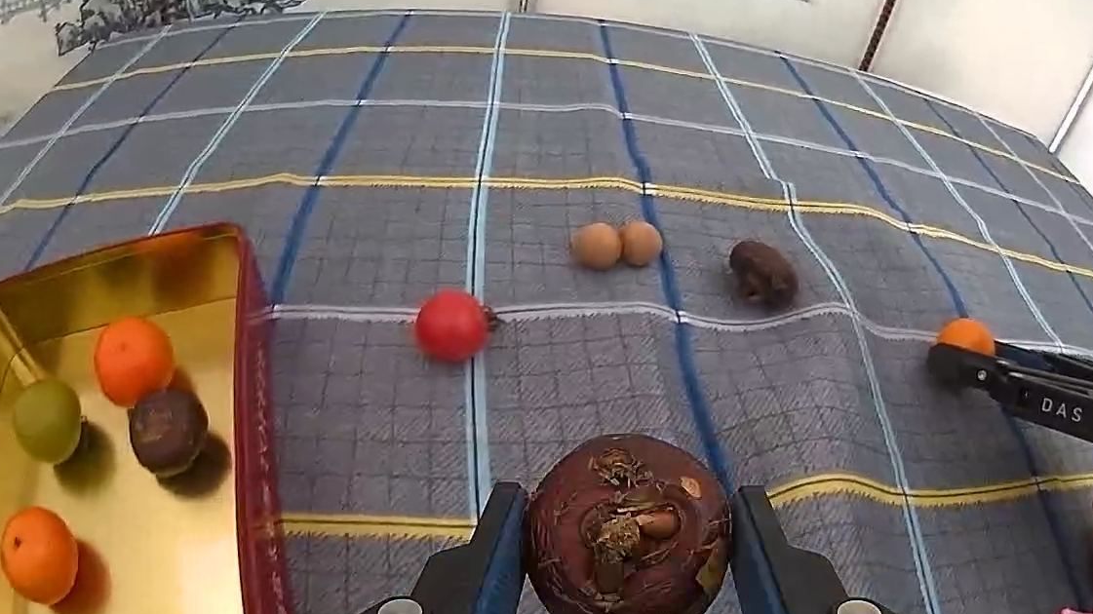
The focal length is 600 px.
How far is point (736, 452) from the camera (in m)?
0.253
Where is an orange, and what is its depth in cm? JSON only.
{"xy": [134, 354], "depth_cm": 19.2}
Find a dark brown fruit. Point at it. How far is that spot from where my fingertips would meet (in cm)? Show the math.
Where the fingertips would meet: pixel (625, 500), depth ≈ 13.1 cm
Dark brown fruit: pixel (626, 543), depth ≈ 10.3 cm
Forward = object depth - fingertip depth = 10.3 - 13.1 = -2.8 cm
Right of the fingertips ≈ 0.0 cm
Down from the fingertips ≈ 0.1 cm
Distance = √(forward² + right² + down²) = √((-2.8)² + 0.0² + 0.1²) = 2.8 cm
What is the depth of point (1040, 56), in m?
0.755
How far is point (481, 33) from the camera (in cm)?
52.2
